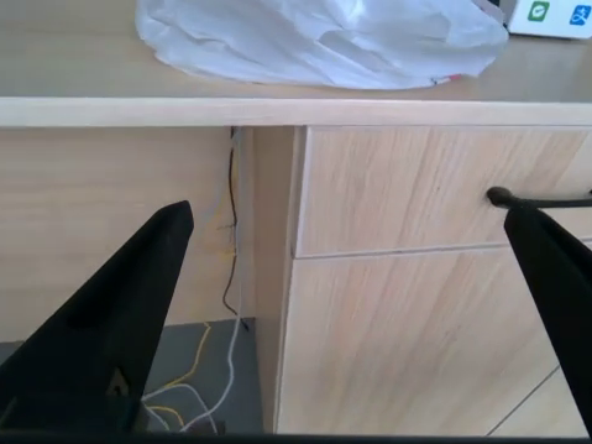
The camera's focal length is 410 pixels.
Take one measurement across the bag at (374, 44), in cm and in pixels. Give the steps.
True size ≈ 24.5 cm
Opposite edges: (148, 44), (503, 44)
Apparent size = 503 - 148 = 355 px
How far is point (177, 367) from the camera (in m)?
1.072
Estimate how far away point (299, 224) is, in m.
0.332
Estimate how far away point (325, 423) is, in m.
0.623
